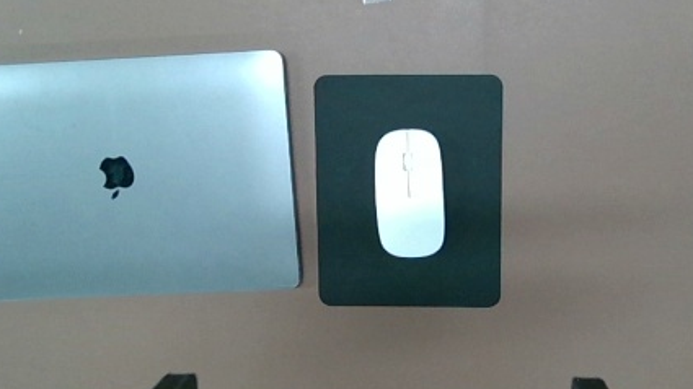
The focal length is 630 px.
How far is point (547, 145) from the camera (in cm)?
54.9
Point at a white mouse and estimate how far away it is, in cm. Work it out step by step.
Position in the image: (408, 158)
Endpoints: (406, 129), (412, 257)
Span in the image = sqrt((412 - 406)^2 + (257 - 129)^2) = 128 px
Actual span ≈ 11.0 cm
Depth = focal length * actual span / span in the image = 630 * 11.0 / 128 = 54.1 cm
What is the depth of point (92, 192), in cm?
55.4
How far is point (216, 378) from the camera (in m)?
0.582
